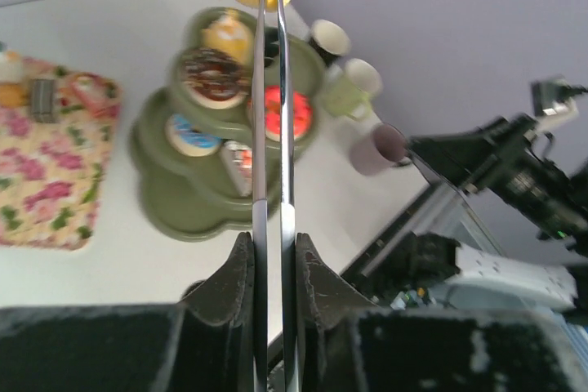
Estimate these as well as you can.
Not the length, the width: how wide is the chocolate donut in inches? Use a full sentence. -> The width across the chocolate donut works out to 2.8 inches.
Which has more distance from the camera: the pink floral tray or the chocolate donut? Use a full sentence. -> Of the chocolate donut and the pink floral tray, the camera is farther from the pink floral tray.
